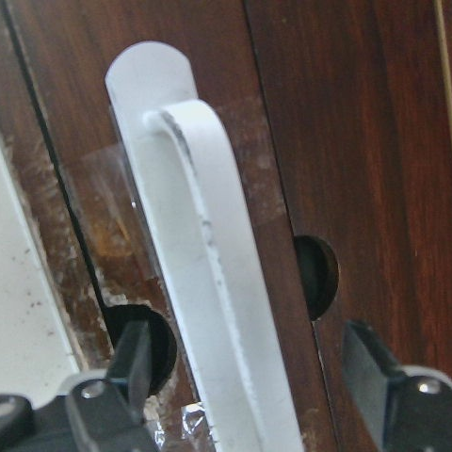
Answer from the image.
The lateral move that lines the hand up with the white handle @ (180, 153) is 21 mm to the left.
